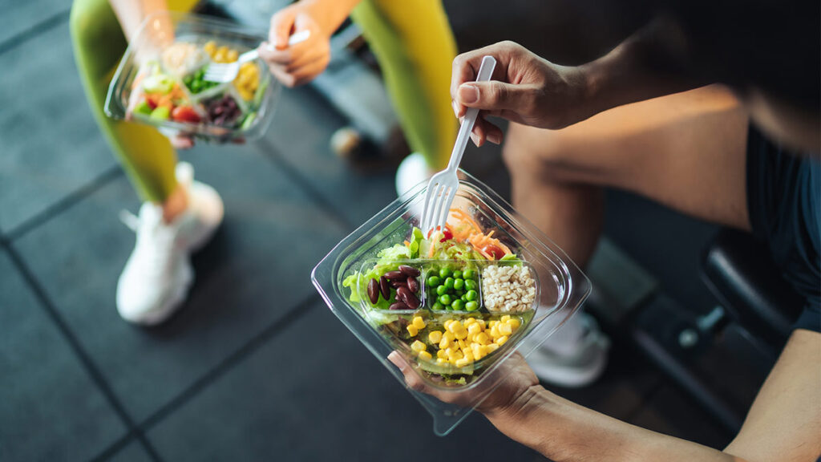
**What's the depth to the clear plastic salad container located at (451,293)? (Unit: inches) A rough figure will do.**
22 inches.

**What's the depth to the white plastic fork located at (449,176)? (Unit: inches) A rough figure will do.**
23 inches.

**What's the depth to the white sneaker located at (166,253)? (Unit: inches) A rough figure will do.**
42 inches.

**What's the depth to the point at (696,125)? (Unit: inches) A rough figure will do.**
28 inches.

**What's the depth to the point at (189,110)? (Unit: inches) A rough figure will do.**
28 inches.

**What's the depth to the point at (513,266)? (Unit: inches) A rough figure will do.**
23 inches.

